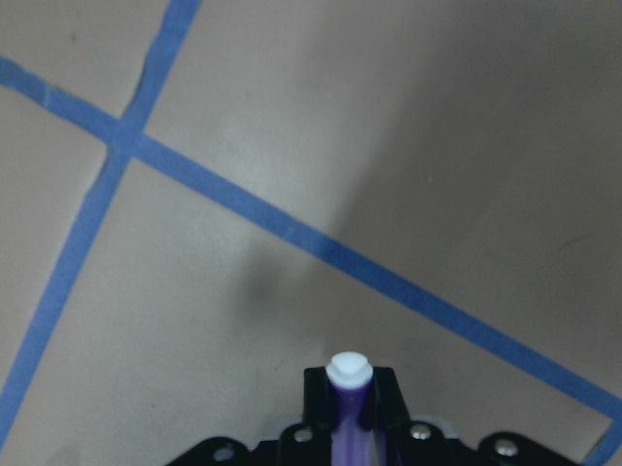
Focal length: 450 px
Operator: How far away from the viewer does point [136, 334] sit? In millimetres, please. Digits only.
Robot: 196
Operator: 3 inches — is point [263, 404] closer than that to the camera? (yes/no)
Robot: no
